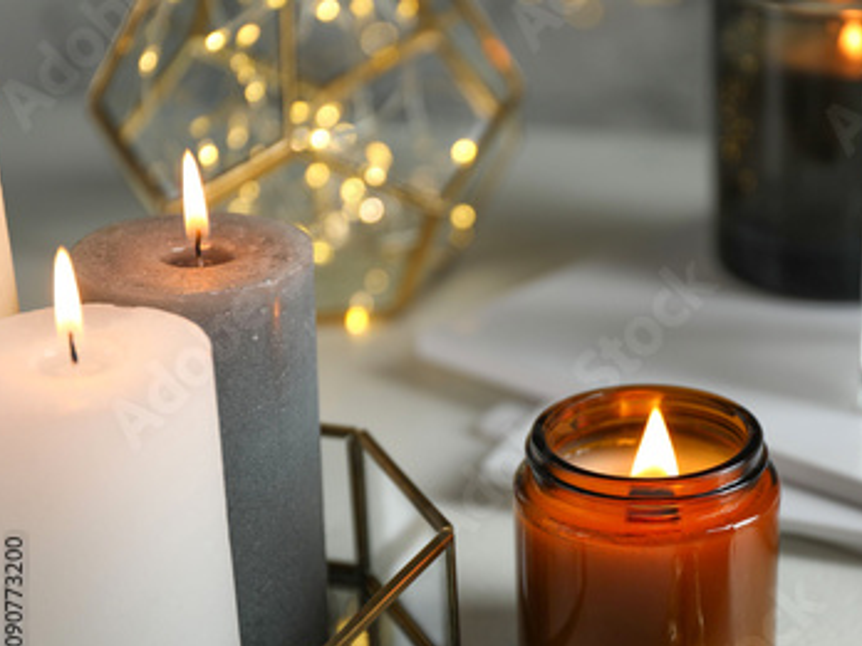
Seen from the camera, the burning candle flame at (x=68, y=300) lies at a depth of 60.5 cm.
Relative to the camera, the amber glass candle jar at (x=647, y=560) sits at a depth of 65.7 cm.
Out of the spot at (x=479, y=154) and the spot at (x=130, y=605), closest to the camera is the spot at (x=130, y=605).
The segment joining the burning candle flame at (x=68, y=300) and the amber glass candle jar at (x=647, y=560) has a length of 16.9 cm.
